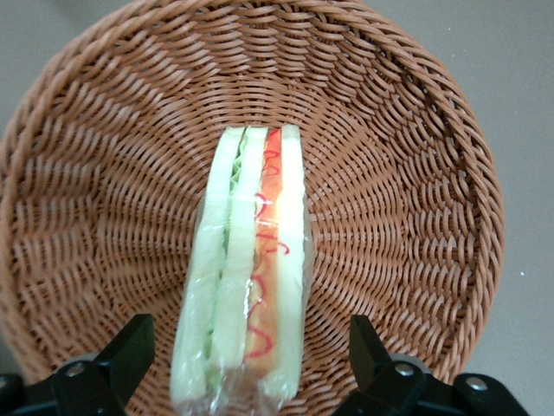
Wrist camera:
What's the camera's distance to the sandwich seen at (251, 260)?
14.7 cm
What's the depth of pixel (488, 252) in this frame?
19.7 cm
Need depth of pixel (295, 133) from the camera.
19.8 cm
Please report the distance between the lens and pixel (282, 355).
12.8 cm
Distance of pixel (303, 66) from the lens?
21.8 cm
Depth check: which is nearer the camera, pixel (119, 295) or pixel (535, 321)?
Pixel (119, 295)
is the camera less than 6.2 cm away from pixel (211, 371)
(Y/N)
N
